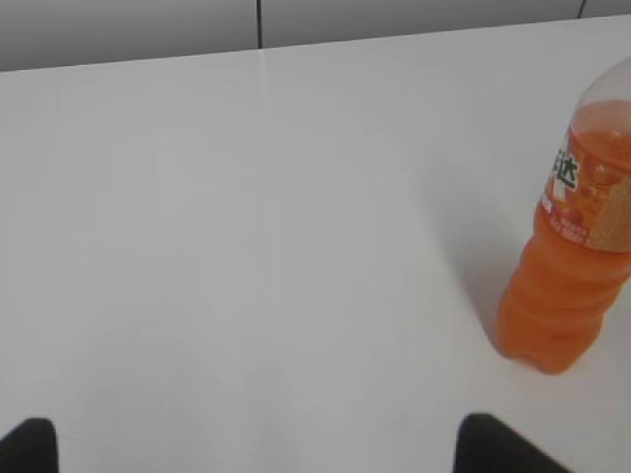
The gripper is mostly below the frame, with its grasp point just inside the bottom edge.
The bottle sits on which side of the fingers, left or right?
right
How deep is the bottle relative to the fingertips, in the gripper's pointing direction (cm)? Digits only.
21.9
